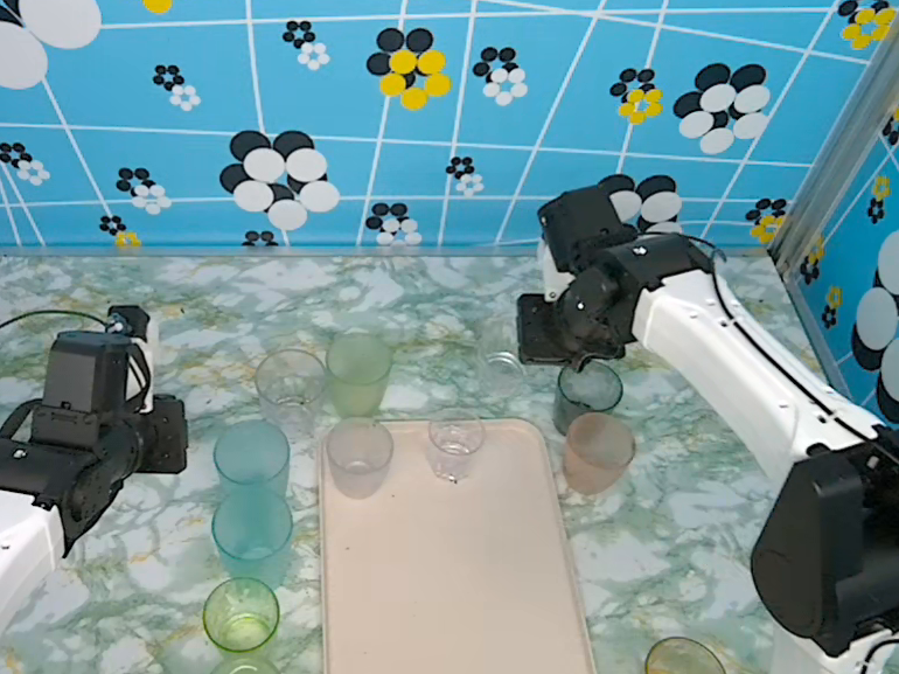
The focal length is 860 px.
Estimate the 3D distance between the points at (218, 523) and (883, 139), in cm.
92.8
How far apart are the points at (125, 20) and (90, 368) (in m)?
0.541
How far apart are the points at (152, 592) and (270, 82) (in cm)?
61.9
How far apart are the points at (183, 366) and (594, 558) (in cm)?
54.2
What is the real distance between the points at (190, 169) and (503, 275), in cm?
45.7
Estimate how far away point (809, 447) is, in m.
0.521
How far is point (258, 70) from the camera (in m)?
1.057
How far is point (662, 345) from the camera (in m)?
0.640
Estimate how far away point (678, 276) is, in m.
0.646
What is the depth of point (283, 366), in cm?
108.8
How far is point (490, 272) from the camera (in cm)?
122.4
